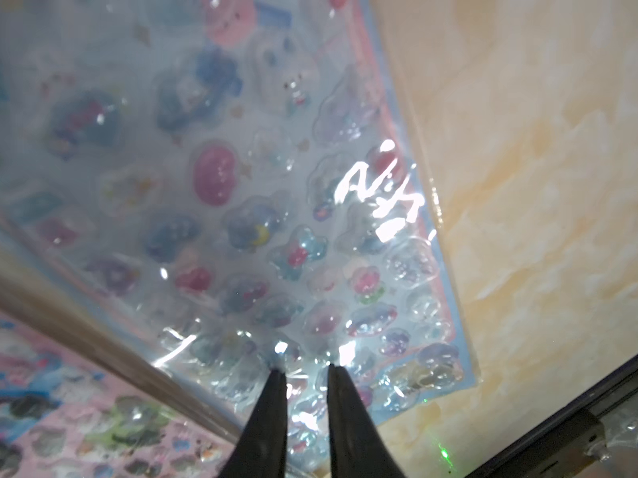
Prompt: Which object has the greater depth, the spot at pixel (577, 198) or the light-blue sheet near (265, 208)?
Response: the spot at pixel (577, 198)

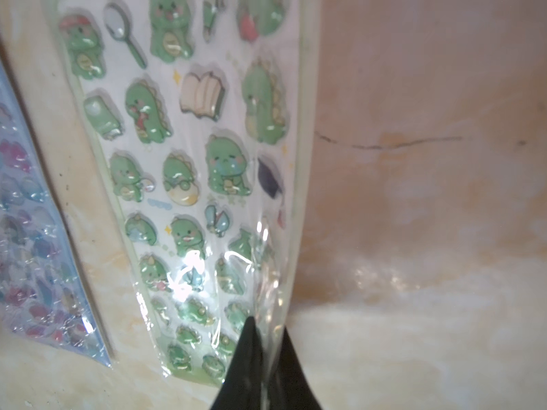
Prompt: Which object has the greater depth, the green dinosaur sheet near (191, 178) or the spot at pixel (430, 126)?
Response: the green dinosaur sheet near (191, 178)

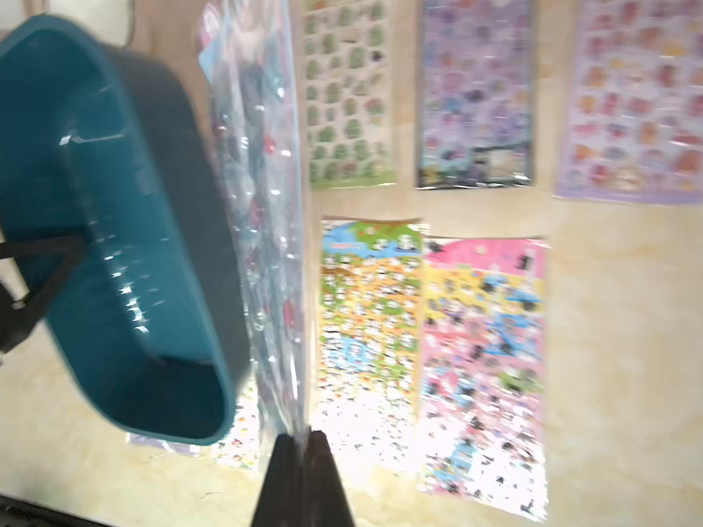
Prompt: Which object has the greater depth, the spot at pixel (675, 189) or the spot at pixel (29, 96)?
Response: the spot at pixel (675, 189)

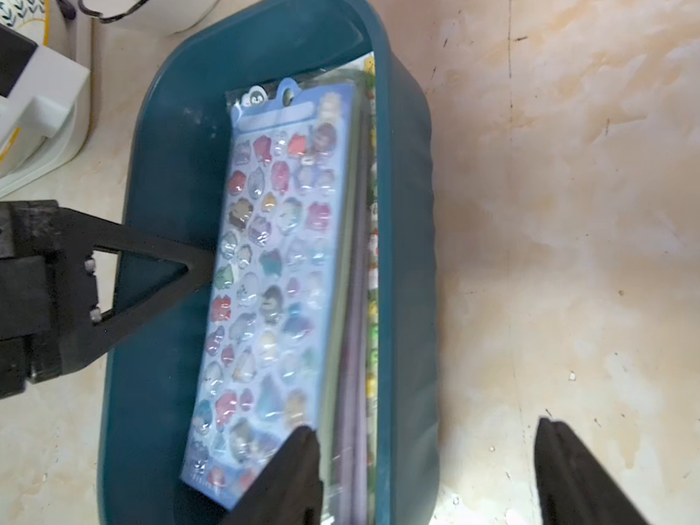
Prompt: Which object has the greater depth, the spot at pixel (503, 382) or the blue top sheet near (267, 291)?
Response: the blue top sheet near (267, 291)

